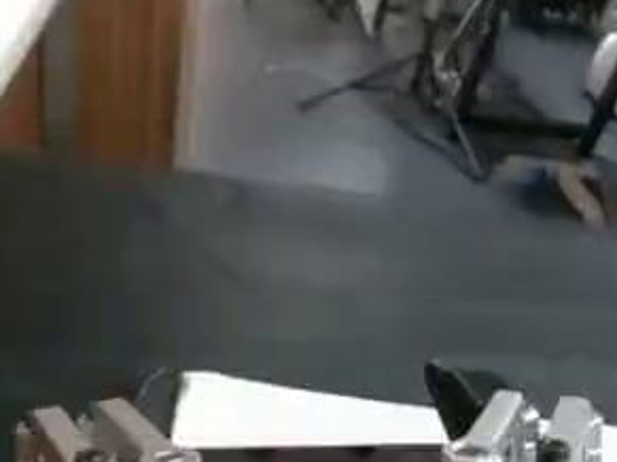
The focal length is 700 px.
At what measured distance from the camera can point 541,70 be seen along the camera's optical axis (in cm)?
333.7

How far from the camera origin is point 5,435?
0.821ft

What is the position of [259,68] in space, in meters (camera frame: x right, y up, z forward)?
(-0.196, 0.642, 2.749)

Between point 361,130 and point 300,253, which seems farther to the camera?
point 361,130

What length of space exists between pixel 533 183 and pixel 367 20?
134.1cm

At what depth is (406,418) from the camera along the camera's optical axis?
0.970 feet

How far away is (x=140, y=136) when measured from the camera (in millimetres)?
948

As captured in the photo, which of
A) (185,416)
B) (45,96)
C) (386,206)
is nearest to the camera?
(185,416)

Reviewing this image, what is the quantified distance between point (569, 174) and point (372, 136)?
26.68 inches

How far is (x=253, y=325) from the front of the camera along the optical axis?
1.056 feet

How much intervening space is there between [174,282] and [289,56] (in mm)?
2680

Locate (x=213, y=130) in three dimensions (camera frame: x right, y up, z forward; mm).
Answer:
(-316, 332, 2282)

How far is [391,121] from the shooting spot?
2550mm

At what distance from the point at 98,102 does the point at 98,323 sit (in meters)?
0.722

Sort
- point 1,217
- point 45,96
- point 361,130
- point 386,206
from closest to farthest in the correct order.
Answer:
point 1,217, point 386,206, point 45,96, point 361,130

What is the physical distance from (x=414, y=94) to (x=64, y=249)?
2.312 meters

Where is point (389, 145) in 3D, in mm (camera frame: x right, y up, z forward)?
(271, 294, 2406)

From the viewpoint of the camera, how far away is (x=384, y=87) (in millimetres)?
2775

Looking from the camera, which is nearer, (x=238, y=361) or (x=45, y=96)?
(x=238, y=361)

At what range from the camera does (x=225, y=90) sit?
2.533 meters

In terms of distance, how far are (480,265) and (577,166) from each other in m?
2.247

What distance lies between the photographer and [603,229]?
452 mm

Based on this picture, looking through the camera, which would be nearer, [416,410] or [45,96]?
[416,410]
